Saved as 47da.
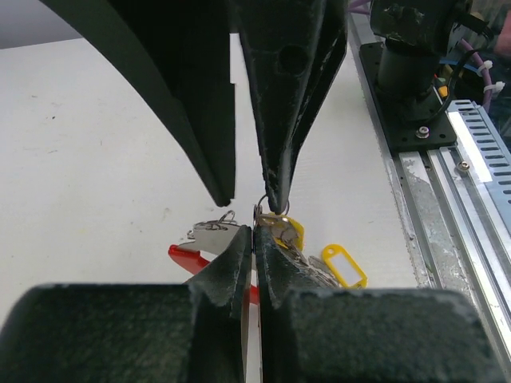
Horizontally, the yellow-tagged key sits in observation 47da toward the right.
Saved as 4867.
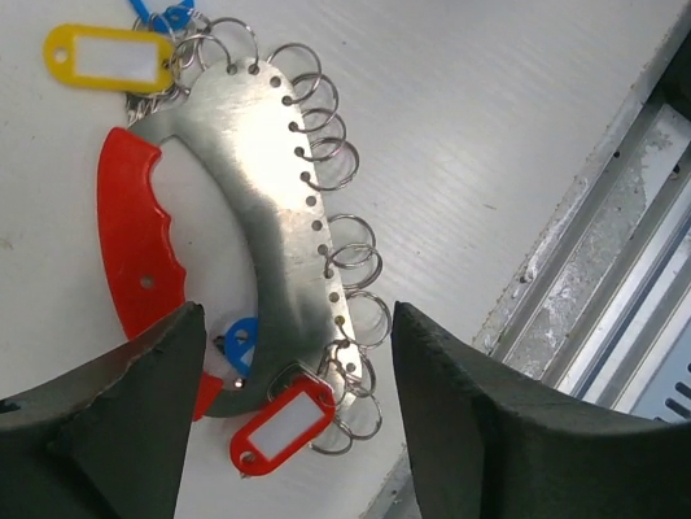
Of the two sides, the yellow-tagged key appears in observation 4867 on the left.
